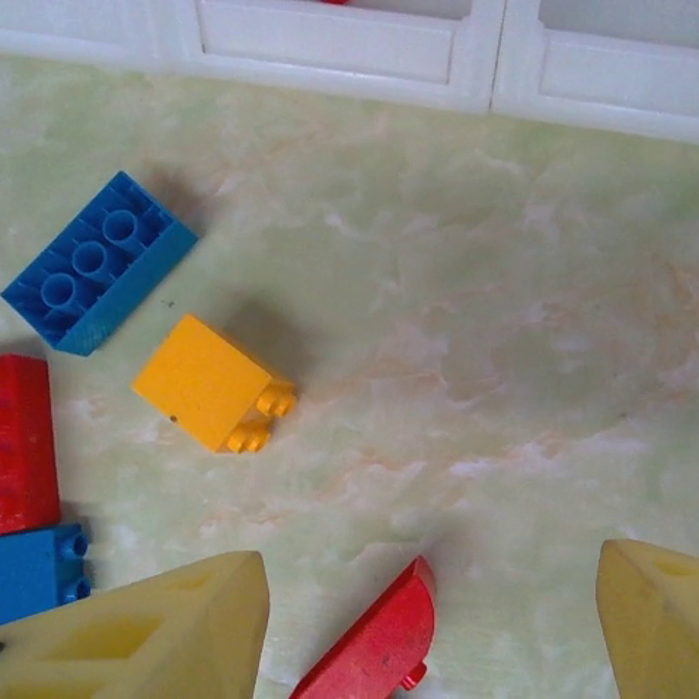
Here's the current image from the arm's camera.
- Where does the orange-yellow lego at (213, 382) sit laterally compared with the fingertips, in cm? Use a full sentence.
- The left-right offset of the orange-yellow lego at (213, 382) with respect to the end effector is 7.1 centimetres to the left.
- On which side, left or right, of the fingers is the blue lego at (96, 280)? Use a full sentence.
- Relative to the end effector, the blue lego at (96, 280) falls on the left.
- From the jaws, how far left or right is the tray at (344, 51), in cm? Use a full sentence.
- Centering the tool tip on the tray at (344, 51) calls for a sideways translation of 2.9 centimetres to the left.
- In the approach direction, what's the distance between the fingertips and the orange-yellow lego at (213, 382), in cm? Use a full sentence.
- The gripper's remaining advance to be level with the orange-yellow lego at (213, 382) is 9.7 centimetres.
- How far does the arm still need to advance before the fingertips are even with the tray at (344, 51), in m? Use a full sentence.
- Ignoring sideways offset, the tray at (344, 51) is ahead of the fingertips along the approach axis by 0.154 metres.
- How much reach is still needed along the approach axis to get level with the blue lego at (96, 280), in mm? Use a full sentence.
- Depth-wise, along the approach, the blue lego at (96, 280) lies in front of the fingers by 133 millimetres.
